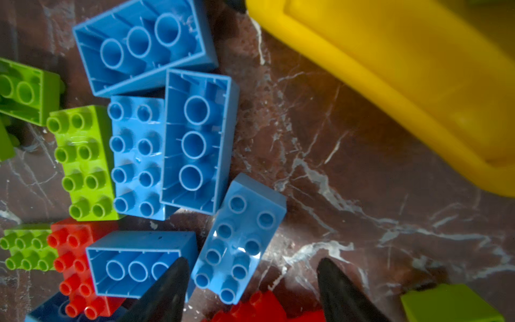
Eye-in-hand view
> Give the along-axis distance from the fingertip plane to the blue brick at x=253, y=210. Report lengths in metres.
0.010 m.
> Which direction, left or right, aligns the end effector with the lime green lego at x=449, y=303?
Right.
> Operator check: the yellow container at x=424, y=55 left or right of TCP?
Right.
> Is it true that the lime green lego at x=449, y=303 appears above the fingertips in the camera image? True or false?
False.
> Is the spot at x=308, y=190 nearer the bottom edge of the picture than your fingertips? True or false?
False.
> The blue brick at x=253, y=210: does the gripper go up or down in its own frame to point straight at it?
Up.
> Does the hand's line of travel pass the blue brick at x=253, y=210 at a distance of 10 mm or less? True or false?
False.
